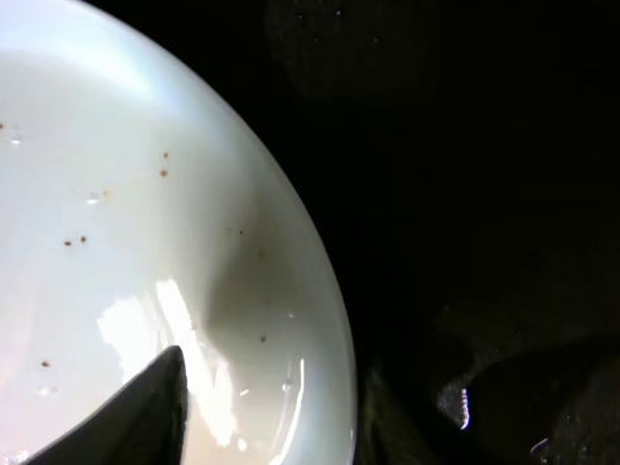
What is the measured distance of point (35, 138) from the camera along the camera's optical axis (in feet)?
0.33

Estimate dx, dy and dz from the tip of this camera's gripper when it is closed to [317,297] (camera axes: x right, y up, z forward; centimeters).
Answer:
(1.1, 1.8, 1.1)

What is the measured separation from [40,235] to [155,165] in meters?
0.04

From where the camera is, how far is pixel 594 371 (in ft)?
0.36

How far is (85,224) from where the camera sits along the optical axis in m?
0.10

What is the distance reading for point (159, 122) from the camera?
98 mm

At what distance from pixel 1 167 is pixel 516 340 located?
139mm

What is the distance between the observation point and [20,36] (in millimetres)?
93

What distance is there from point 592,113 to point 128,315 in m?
0.12

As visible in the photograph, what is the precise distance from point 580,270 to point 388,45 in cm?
7.0

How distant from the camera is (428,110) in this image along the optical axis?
3.87 inches

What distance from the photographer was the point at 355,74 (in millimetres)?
97

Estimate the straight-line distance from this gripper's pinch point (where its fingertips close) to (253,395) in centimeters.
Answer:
2.1

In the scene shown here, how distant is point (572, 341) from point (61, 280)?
0.13 m

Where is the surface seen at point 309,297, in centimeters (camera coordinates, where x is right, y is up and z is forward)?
(0.0, -1.6, 10.5)

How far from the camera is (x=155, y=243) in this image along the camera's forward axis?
0.10 metres

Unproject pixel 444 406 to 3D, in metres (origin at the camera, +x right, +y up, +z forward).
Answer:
(0.035, -0.045, 0.113)

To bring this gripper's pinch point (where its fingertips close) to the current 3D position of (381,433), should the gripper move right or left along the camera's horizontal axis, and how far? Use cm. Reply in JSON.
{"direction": "right", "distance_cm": 2.3}

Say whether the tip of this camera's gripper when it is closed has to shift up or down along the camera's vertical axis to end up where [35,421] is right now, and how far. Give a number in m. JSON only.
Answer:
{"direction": "down", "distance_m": 0.022}

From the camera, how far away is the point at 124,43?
0.09 metres

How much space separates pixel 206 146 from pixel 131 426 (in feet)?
0.21

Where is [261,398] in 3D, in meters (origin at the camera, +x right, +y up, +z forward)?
(-0.013, -0.045, 0.112)
